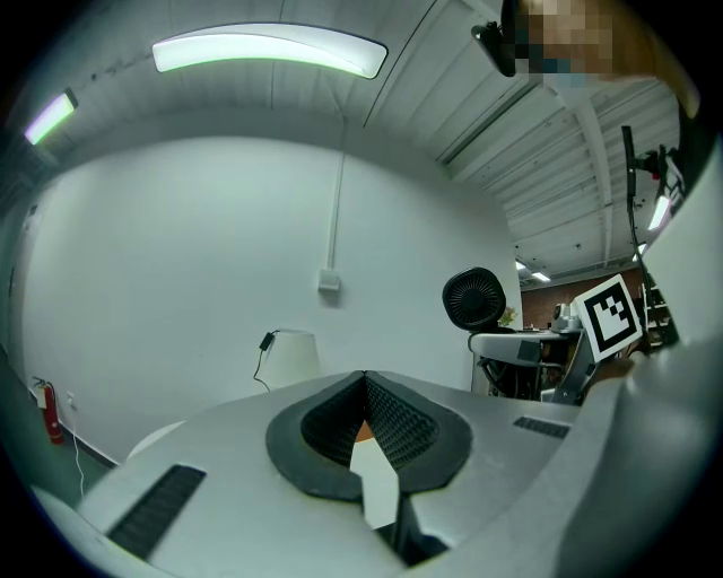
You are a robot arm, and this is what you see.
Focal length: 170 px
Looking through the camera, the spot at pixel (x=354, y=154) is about 97 cm away.
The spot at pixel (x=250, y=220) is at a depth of 70 cm.
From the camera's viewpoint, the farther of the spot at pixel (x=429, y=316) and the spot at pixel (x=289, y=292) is the spot at pixel (x=429, y=316).
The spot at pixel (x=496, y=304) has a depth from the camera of 16 cm.
